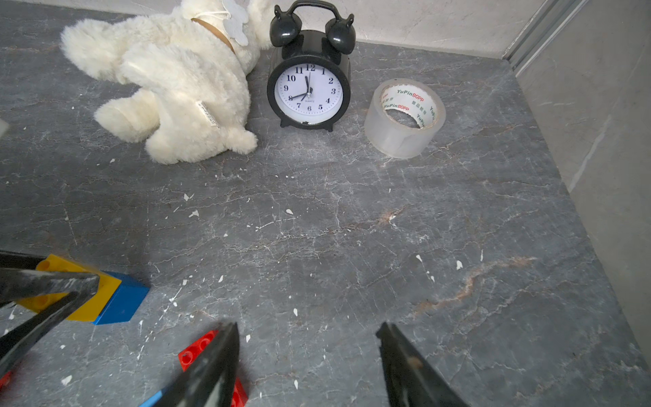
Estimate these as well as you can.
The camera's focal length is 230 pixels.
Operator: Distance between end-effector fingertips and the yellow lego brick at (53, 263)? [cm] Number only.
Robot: 19.4
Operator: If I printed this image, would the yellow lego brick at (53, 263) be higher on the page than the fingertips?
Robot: yes
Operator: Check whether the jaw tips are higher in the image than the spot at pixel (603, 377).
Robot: yes
